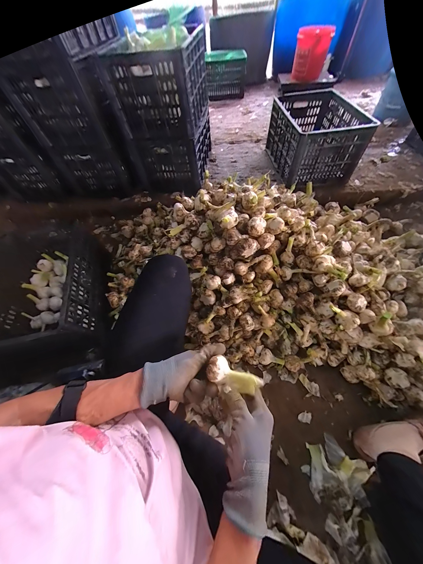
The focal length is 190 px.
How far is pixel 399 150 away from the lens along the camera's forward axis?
1057mm

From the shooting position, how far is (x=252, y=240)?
528 millimetres

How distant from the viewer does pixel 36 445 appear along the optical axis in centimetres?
19.6

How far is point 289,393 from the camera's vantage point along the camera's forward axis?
559 millimetres

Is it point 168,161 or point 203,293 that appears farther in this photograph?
point 168,161

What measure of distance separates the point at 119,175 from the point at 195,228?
63.0 centimetres

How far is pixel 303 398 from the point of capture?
0.554 meters

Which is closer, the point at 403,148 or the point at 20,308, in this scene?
the point at 20,308

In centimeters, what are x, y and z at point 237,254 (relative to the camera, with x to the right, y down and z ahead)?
(8.1, -8.6, 58.6)

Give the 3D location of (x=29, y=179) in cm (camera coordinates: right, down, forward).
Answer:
(-87.9, -49.5, 90.2)

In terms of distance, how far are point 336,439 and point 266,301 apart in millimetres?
403

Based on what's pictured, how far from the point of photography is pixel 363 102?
1561 millimetres

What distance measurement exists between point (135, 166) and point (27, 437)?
106.6cm

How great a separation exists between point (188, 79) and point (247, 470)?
1.074 meters

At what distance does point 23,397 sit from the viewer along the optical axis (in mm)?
267

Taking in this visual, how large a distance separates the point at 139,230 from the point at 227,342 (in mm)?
623

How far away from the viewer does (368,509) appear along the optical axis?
42.4 centimetres

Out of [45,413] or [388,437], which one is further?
[388,437]

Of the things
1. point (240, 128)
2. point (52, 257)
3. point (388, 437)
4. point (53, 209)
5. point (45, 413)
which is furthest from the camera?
point (240, 128)

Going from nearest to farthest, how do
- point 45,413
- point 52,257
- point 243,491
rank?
point 243,491 → point 45,413 → point 52,257

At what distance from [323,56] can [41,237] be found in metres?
2.487

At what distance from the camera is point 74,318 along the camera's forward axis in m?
0.591

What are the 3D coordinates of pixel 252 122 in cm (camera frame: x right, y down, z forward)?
(32.5, -127.2, 149.4)
